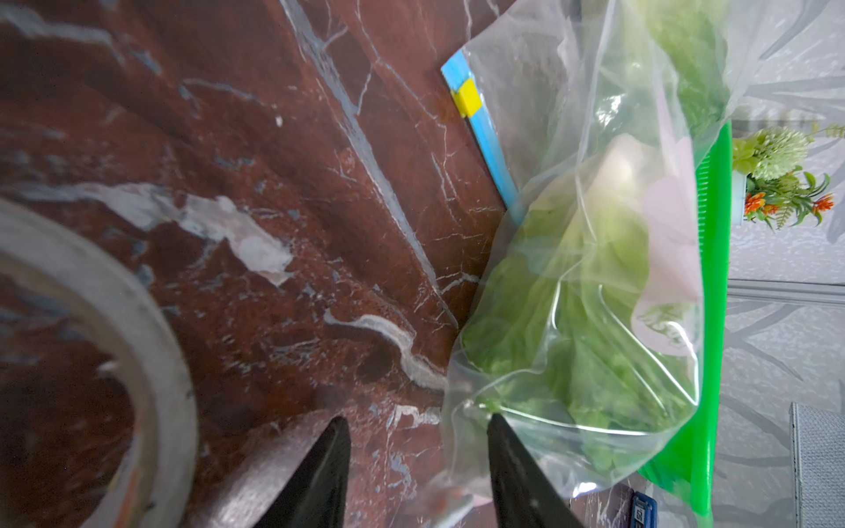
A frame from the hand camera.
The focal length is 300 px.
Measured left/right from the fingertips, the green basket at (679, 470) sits 18.8 cm to the right.
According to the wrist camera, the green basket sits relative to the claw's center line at 13.4 cm down.
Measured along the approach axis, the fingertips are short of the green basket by 6.5 cm.
